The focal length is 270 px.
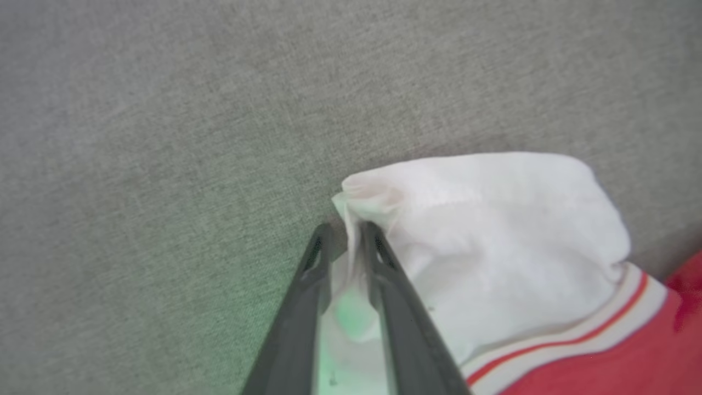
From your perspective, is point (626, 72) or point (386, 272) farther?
point (626, 72)

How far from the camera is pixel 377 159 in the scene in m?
0.115

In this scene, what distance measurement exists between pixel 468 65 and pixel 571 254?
3.49 inches

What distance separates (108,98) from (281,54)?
0.253 ft

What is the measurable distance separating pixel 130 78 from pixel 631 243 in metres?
0.240

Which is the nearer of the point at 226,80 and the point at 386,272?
the point at 386,272

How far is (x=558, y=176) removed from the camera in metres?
0.106

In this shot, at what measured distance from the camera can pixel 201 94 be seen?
0.368 feet

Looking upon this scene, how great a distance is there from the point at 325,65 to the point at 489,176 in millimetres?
81

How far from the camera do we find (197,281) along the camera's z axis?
0.118 metres

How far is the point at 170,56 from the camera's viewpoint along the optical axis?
0.365 feet

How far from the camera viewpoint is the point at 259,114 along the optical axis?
0.113 meters

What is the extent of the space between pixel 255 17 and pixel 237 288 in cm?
11.6

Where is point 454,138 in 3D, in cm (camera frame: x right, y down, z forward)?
(4.6, -2.1, 11.5)

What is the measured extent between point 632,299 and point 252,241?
16.2 cm

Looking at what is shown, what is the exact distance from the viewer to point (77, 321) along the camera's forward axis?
11.9cm

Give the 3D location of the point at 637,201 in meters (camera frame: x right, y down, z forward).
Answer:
(0.137, 0.006, 0.120)

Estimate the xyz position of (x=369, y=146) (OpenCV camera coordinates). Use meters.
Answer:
(0.009, -0.018, 0.115)

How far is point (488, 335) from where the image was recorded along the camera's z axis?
0.344 feet

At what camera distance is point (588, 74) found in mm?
117
